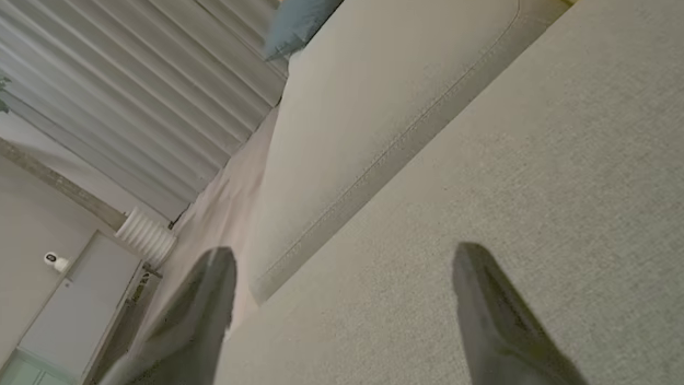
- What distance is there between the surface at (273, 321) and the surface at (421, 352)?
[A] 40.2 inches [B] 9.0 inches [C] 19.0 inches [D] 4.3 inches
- [B] 9.0 inches
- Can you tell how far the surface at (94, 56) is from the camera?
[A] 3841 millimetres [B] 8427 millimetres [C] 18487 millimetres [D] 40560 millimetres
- [A] 3841 millimetres
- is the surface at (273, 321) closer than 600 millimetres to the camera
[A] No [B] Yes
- [B] Yes
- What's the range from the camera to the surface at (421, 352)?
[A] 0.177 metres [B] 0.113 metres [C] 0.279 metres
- [C] 0.279 metres
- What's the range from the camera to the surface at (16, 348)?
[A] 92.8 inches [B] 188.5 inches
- [A] 92.8 inches
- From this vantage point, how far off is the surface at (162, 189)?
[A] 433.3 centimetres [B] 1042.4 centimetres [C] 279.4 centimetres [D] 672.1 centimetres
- [A] 433.3 centimetres
